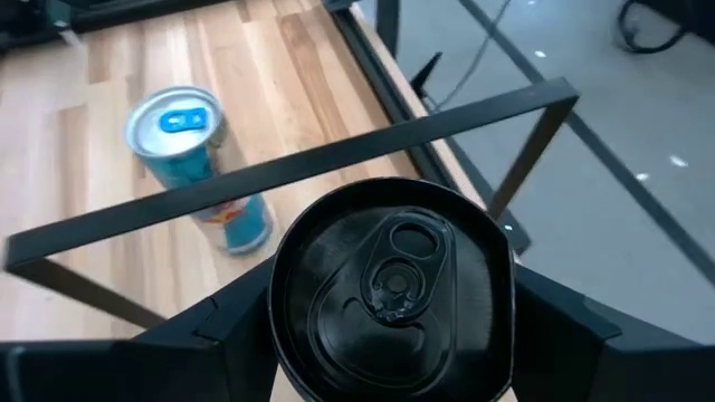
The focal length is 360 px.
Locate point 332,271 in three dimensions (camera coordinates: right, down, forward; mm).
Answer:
(-5, 16, 82)

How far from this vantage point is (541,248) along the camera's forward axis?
1.169 meters

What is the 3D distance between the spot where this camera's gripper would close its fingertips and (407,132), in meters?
0.047

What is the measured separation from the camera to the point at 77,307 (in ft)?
0.909

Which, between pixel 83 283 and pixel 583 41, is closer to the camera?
pixel 83 283

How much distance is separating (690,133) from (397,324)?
1890mm

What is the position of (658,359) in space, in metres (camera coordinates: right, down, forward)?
(0.042, 0.022, 0.049)

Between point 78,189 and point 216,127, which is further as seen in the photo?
point 78,189

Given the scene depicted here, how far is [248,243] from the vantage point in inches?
11.19

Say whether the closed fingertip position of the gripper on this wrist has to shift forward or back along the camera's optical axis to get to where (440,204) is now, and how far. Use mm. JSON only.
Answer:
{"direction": "back", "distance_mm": 22}

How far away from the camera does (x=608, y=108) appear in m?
1.475

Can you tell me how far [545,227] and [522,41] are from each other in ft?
3.276

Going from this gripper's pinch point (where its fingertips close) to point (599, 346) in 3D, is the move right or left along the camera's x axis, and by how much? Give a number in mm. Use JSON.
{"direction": "right", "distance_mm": 30}

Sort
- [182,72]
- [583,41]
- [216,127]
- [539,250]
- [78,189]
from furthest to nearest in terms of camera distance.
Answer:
[583,41], [539,250], [182,72], [78,189], [216,127]

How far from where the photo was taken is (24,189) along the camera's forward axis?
333 mm

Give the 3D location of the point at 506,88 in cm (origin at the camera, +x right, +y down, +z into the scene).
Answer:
(65.4, -49.0, 154.7)

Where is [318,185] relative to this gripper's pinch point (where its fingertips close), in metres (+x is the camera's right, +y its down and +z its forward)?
(-0.044, -0.033, 0.219)

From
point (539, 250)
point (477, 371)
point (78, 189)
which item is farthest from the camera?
point (539, 250)

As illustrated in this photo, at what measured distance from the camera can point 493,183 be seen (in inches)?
51.02

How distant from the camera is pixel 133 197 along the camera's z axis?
1.072 ft

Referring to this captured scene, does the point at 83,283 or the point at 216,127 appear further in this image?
the point at 216,127

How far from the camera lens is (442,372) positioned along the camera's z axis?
0.237 feet

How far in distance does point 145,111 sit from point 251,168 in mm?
120

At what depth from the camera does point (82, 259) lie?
29.7cm

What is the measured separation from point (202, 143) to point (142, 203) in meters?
0.084

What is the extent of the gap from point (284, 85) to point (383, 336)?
1.202ft

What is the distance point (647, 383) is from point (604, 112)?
5.814 ft
